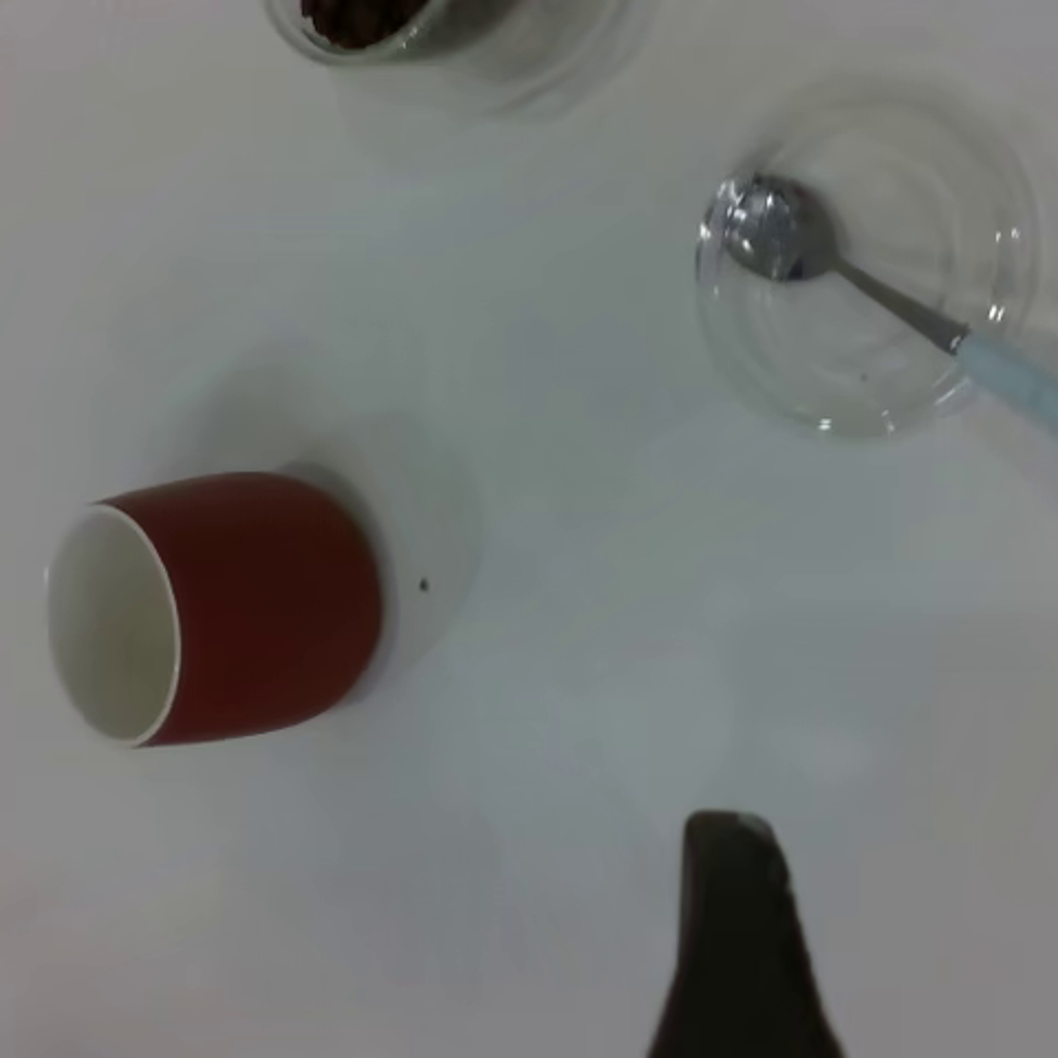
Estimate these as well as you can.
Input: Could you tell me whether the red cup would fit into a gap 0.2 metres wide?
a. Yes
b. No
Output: a
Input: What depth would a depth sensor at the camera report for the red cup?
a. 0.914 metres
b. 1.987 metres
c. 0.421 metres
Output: c
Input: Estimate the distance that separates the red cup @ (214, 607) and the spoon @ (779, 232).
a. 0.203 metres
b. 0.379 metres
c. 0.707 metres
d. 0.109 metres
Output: a
